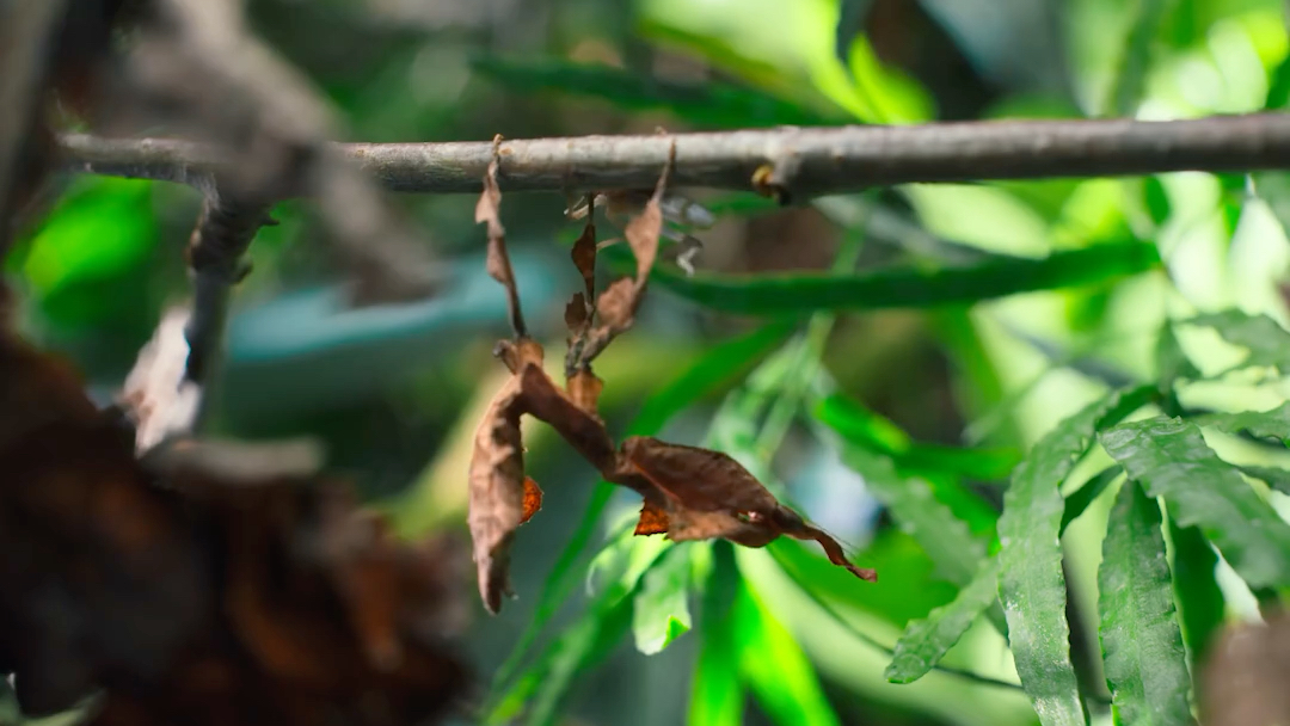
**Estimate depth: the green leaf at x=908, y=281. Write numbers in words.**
thirty-five centimetres

